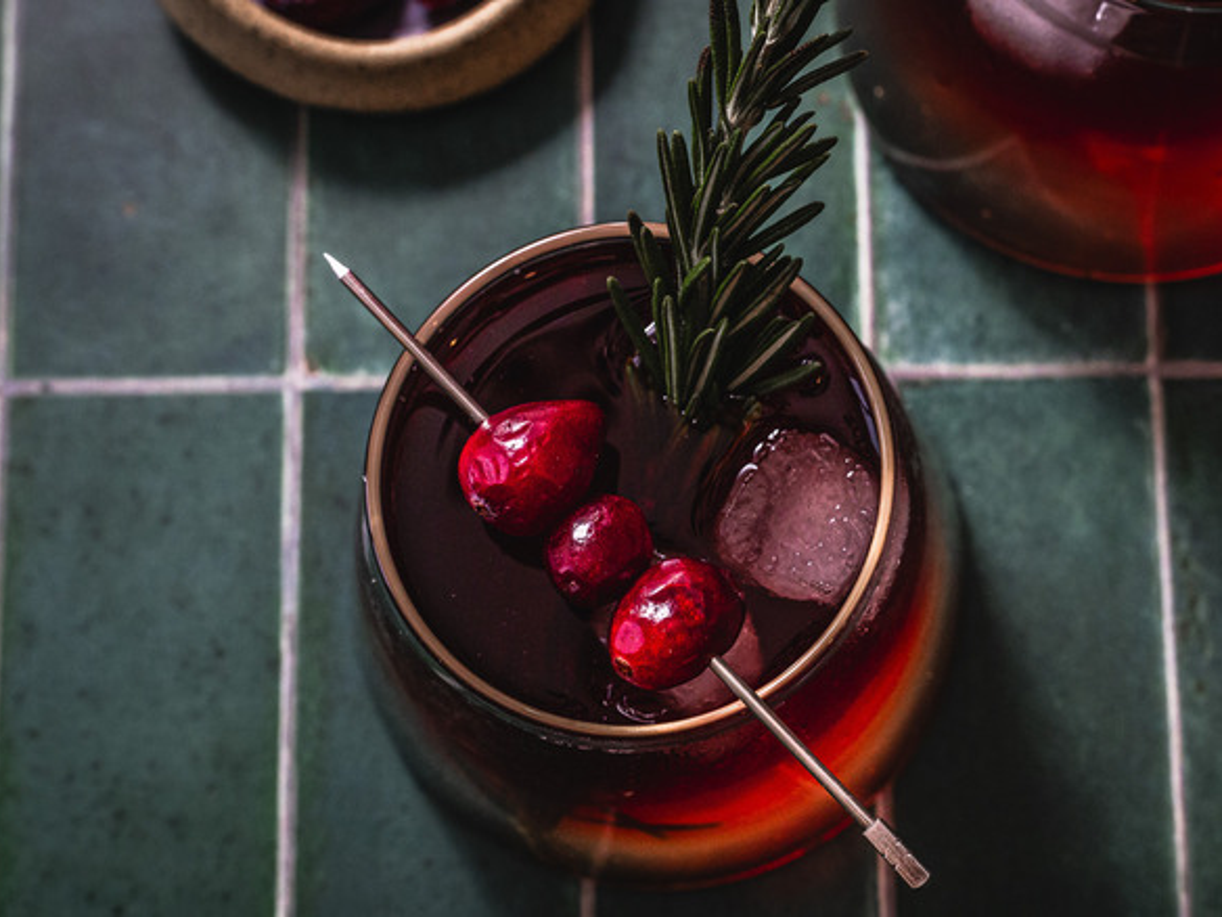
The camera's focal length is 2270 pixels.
Which of the point at (442,126) and the ice cube located at (798,518) is at the greater distance from the camera?
Answer:
The point at (442,126).
Estimate how far the metal cocktail pick located at (718,666) lies from the cranberry located at (532,463) in the physical scene. Roughly is fine.
Answer:
Around 35 mm.
What is the depth value of the cranberry located at (532,463)? Roughly is fine.
Answer:
Around 291 mm.
How far do you reckon the cocktail glass located at (549,664) is from the ice cube located at (798,518)? Roughly is fine.
Answer:
Around 39 mm.
